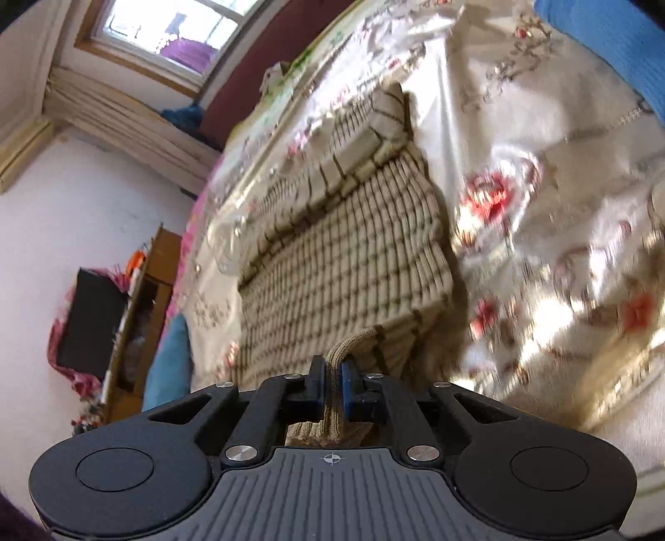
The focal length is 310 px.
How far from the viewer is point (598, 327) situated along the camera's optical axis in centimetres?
10.4

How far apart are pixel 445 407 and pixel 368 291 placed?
18.9cm

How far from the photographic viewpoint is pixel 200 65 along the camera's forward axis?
1.891 metres

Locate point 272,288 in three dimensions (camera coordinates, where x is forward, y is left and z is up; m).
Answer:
(0.405, 0.082, 0.000)

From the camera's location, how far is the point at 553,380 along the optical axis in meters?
0.117

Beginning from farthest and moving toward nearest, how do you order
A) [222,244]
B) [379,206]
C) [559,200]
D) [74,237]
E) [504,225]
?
[74,237] → [222,244] → [379,206] → [504,225] → [559,200]

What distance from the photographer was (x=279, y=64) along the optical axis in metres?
1.397

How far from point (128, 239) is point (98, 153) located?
35.83 inches

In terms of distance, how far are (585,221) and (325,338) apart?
225 millimetres

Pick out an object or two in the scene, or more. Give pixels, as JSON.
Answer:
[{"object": "blue cloth", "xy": [602, 45]}]

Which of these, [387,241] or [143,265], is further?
[143,265]

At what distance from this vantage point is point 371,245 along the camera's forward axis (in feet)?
0.917

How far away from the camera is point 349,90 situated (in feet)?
1.539

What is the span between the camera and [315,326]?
0.298m

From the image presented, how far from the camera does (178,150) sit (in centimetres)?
202.0

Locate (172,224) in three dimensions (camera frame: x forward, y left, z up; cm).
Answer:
(217.2, 128.0, 50.5)

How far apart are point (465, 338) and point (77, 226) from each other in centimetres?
234.8

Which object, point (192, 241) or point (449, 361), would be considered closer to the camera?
point (449, 361)
